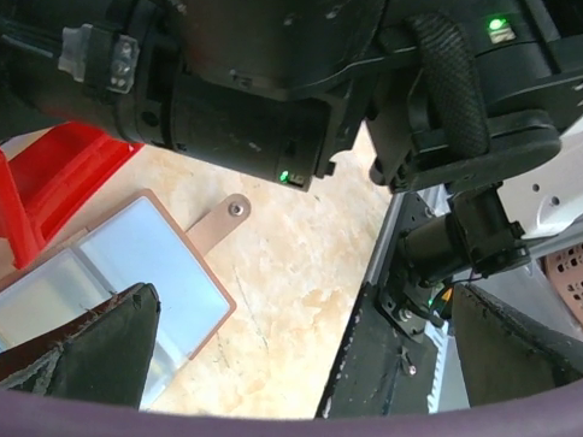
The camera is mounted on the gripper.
Give me the depth of point 281,48.
1: 7.7 cm 2: 11.4 cm 3: 24.9 cm 4: 16.9 cm
=> 2
Estimate the distance between the camera and point 117,208.
1: 33.9 cm 2: 65.4 cm
=> 1
Depth reading at point 268,415?
1: 35.7 cm 2: 23.0 cm 3: 55.5 cm
=> 1
Point 116,163 vs point 441,276: is the first one farther from the camera?
1: Yes 2: No
=> 2
Point 489,388 vs point 171,311: is the first one farther from the camera?
1: Yes 2: No
=> 2
